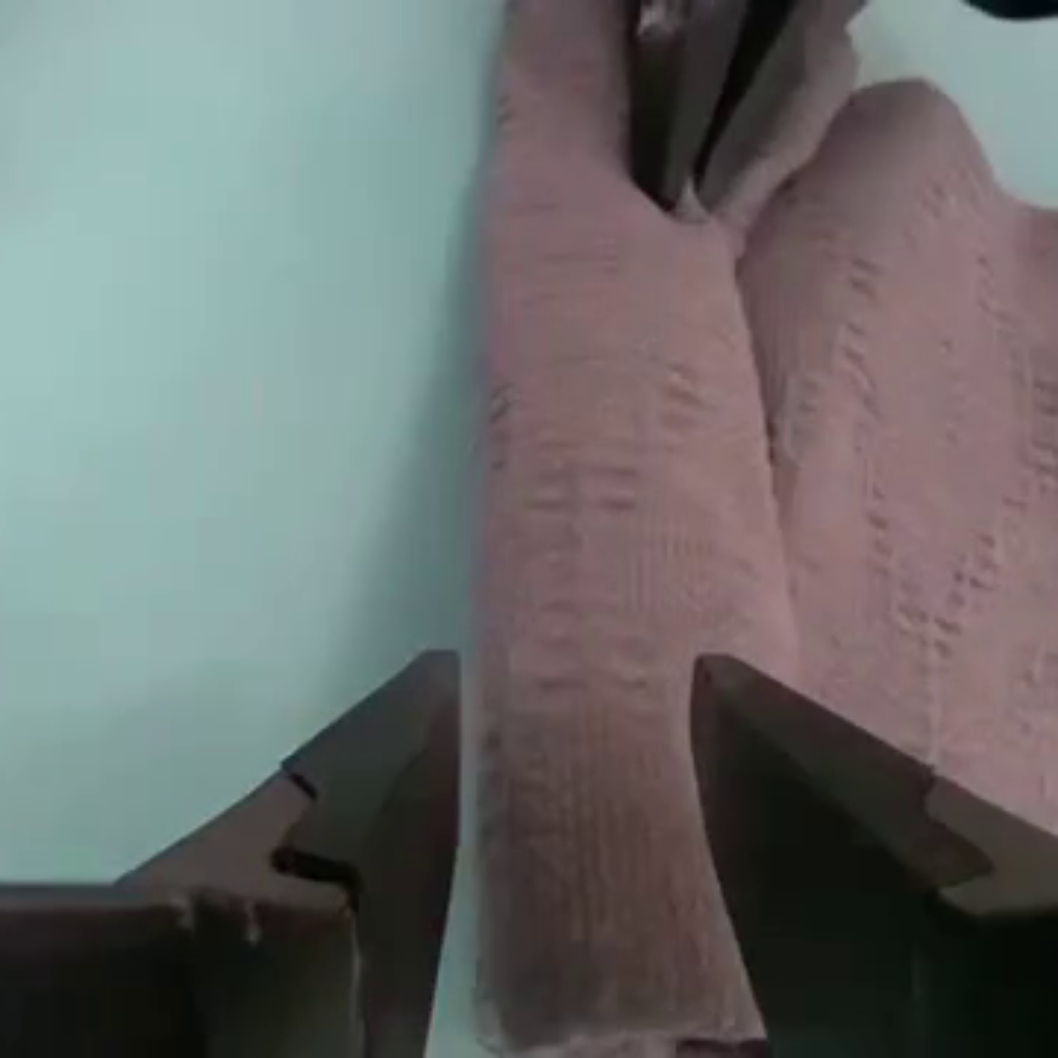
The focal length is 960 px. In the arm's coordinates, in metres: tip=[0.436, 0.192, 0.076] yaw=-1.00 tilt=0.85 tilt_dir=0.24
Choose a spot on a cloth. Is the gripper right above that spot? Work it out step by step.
Cloth: at (924, 456)
Going straight down, the gripper lands at: (468, 755)
Gap right in the image ≈ 0.118 m
Gap up in the image ≈ 0.080 m
Image right, in the arm's axes = (cos(yaw), sin(yaw)) = (cos(-1.00), sin(-1.00)) = (0.540, -0.841)
Image up, in the arm's axes = (-sin(yaw), cos(yaw)) = (0.841, 0.540)
Move = gap right · image right + gap up · image up = 0.118 · (0.540, -0.841) + 0.080 · (0.841, 0.540) = (0.131, -0.056) m
Target = tip + move = (0.436, 0.192) + (0.131, -0.056) = (0.567, 0.136) m
Length of the move = √(0.131² + (-0.056)²) = 0.142 m
Lined up (within 0.02 m)? 0.142 ≥ 0.02, so no
